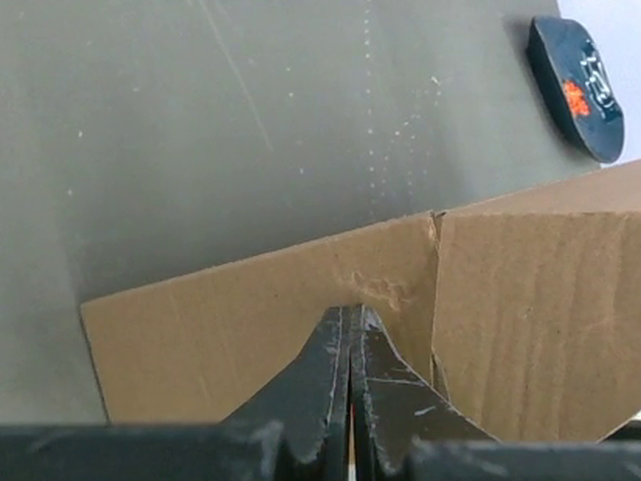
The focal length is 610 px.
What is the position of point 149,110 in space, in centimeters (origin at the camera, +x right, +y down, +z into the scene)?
(-8.3, -6.3, 30.0)

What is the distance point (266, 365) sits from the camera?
168mm

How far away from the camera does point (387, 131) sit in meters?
0.431

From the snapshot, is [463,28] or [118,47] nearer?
[118,47]

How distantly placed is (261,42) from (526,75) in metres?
0.360

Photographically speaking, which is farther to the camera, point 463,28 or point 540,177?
point 540,177

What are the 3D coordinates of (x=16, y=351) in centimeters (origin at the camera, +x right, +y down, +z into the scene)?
(-11.7, 4.3, 23.8)

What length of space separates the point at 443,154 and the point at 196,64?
225mm

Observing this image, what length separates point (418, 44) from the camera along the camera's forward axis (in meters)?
0.480

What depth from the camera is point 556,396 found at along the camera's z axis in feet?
0.379

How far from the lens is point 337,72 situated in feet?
1.327

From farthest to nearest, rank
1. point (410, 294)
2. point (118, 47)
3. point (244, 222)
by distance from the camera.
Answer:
point (244, 222) → point (118, 47) → point (410, 294)

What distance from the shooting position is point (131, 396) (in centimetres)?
23.4

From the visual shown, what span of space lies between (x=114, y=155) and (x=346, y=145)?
16.2cm

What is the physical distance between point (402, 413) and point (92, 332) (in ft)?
0.647

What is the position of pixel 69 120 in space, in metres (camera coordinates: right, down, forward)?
(-0.110, -0.053, 0.270)

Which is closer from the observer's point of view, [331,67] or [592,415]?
[592,415]

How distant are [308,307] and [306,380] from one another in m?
0.059

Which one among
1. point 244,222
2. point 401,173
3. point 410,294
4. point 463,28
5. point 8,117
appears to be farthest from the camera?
point 463,28

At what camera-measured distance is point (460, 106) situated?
509mm

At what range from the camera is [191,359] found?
195 mm

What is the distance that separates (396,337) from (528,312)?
0.102ft

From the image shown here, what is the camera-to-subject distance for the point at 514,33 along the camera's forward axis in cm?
61.2
